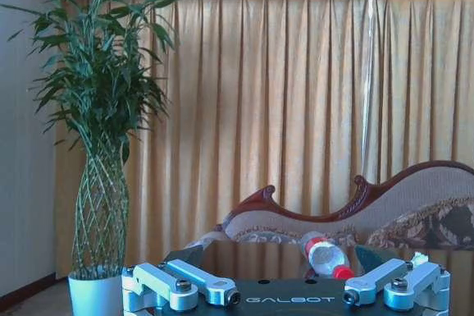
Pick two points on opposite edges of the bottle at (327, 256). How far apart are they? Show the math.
True size ≈ 6.5 cm
Opposite edges: (314, 270), (337, 247)
Size in the image = √((337 - 314)² + (270 - 247)²) = 33 px
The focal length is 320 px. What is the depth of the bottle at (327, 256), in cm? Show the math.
Distance from the camera = focal length · true size / size in the image = 320 · 6.5 / 33 = 63.0 cm
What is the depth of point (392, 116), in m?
2.53
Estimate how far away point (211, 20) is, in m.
2.56
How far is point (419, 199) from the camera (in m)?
1.91
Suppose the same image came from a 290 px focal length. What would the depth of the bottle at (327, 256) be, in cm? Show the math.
Distance from the camera = focal length · true size / size in the image = 290 · 6.5 / 33 = 57.1 cm
